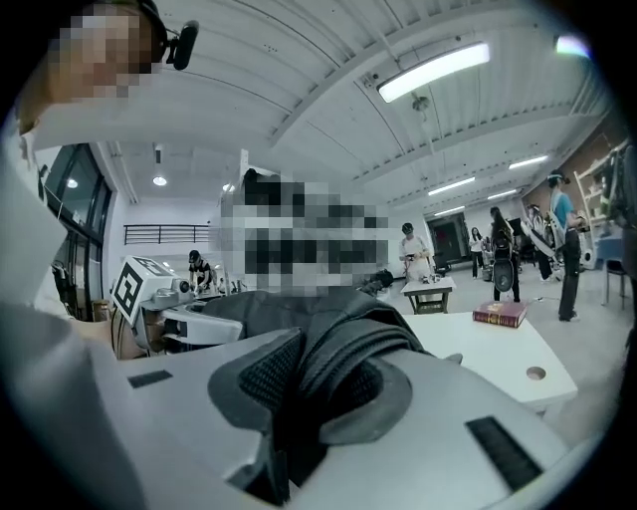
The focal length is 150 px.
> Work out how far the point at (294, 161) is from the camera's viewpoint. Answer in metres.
Maybe 2.209 m.
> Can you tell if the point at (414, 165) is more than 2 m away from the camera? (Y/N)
Y
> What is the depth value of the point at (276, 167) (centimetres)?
Roughly 226.6 cm from the viewpoint.
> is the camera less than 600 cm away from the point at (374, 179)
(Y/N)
Y
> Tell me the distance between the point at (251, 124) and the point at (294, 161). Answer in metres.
Looks like 0.943 m.
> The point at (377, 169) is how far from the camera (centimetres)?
Its depth is about 257.1 cm.
